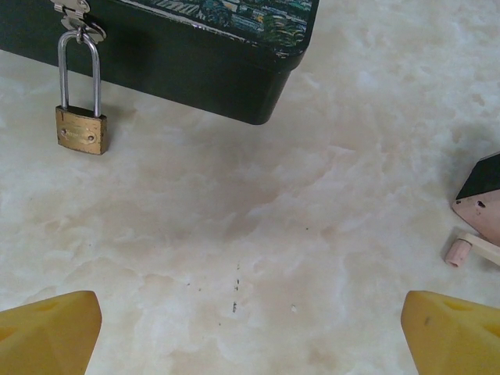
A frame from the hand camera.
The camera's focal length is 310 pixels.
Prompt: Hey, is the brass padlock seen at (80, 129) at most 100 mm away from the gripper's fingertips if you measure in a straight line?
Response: No.

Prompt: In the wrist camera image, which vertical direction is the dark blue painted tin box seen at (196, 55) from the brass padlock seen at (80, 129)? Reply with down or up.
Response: up

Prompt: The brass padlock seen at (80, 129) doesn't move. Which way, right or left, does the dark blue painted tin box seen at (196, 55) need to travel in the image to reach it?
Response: left

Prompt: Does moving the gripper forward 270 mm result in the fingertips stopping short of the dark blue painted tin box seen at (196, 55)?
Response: No.

